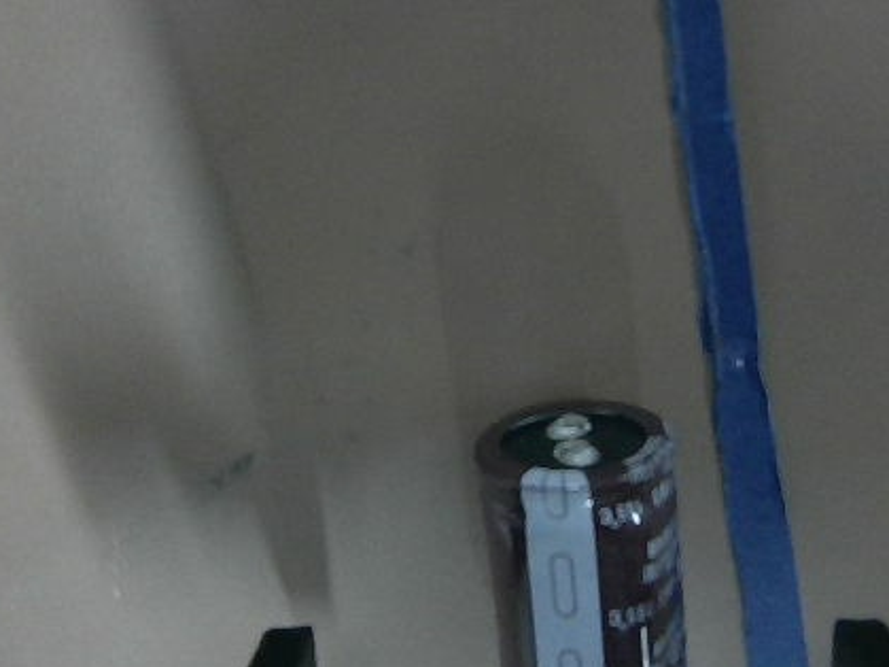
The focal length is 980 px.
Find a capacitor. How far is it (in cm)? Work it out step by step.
Location: (578, 474)
Edge pixels: (498, 602), (679, 580)
Span in the image = √((679 - 498)² + (602 - 580)²) = 182 px
Actual span ≈ 2.7 cm
Distance from the camera = focal length × actual span / span in the image = 980 × 2.7 / 182 = 14.5 cm
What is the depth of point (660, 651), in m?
0.146
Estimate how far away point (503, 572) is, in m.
0.147
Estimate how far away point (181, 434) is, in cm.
16.3
